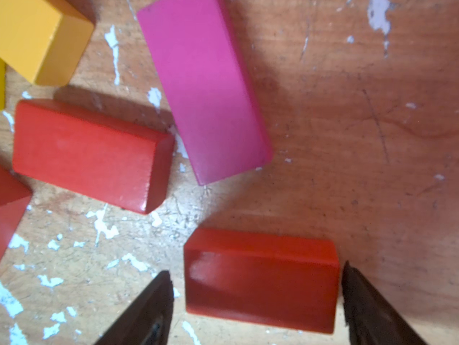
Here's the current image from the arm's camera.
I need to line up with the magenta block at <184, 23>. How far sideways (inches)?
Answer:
1in to the left, more or less.
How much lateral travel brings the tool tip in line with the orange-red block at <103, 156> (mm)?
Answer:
For the orange-red block at <103, 156>: 59mm to the left.
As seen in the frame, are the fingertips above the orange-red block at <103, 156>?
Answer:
No.
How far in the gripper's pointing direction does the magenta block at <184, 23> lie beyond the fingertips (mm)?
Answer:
Approximately 26mm.
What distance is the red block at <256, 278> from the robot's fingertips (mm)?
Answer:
The gap is 8mm.
